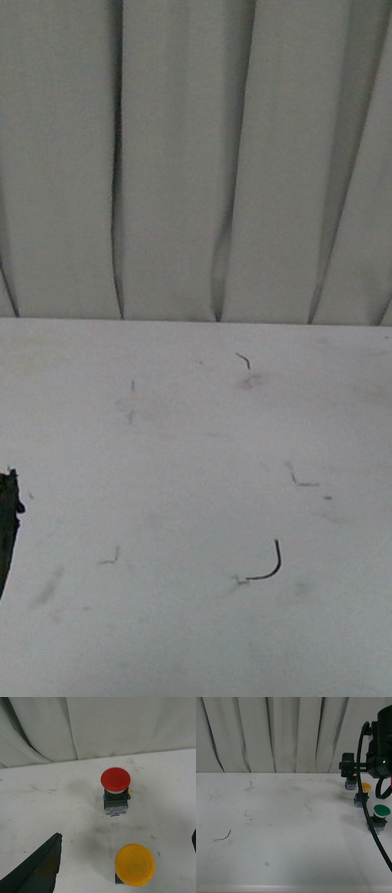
Can you tell how far point (92, 728) is from the camera? A rough figure will do.
Around 25 cm.
What depth would a depth sensor at the camera report for point (70, 876)? A rough figure will do.
Around 22 cm.
For this photo, is point (194, 717) or the red-capped button at (115, 778) closer to the camera?
The red-capped button at (115, 778).
In this picture, how far from the camera is point (179, 814)? A rough figure will do.
Around 25 cm.
I'd like the distance from the camera to point (91, 836). A rough figure will do.
Around 24 cm.
Which has more distance from the camera: point (143, 730) or point (103, 705)?
Point (143, 730).
Estimate the real-world distance between point (91, 836) and the red-capped button at (115, 778). A rough figure will do.
Around 10 cm.
